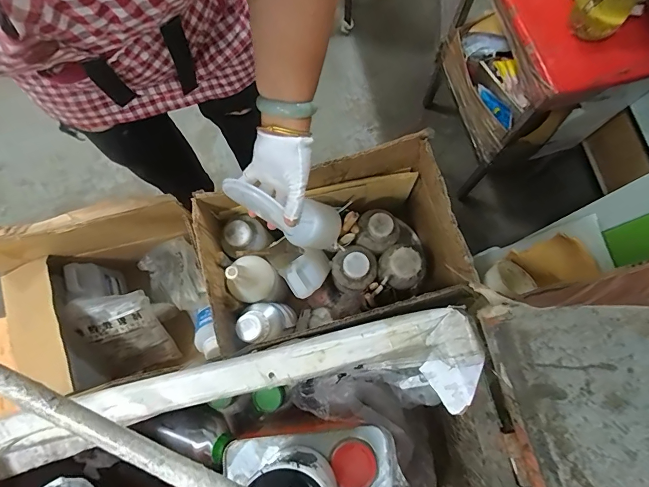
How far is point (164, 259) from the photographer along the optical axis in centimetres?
96.4

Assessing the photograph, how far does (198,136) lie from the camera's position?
44.81 inches

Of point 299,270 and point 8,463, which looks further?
point 299,270

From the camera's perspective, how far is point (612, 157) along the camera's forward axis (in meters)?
0.849

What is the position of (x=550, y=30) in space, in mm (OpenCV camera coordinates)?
(423, -397, 712)

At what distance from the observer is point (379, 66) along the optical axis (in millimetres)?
1410

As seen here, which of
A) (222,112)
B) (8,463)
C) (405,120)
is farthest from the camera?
(405,120)

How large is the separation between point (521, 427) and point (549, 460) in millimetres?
44

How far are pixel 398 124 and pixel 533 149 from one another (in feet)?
1.816

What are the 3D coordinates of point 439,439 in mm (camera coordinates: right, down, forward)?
(250, 425, 829)

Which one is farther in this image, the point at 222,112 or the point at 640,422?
the point at 222,112

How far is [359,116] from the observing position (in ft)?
3.905

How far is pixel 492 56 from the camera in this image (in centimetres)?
81.7

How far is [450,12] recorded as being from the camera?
1119 millimetres

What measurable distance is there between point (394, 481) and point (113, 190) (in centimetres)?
109.0

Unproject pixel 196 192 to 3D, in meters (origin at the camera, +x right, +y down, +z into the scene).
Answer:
(-0.222, -0.088, 0.669)

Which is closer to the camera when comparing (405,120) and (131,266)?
(131,266)

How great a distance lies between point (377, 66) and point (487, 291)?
1.220m

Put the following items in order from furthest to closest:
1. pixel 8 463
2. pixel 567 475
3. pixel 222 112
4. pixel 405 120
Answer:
1. pixel 405 120
2. pixel 222 112
3. pixel 8 463
4. pixel 567 475

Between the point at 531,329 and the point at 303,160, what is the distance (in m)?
0.332

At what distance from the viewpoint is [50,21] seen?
23.1cm

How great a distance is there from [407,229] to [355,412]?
0.490m

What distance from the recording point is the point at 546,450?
44.5cm
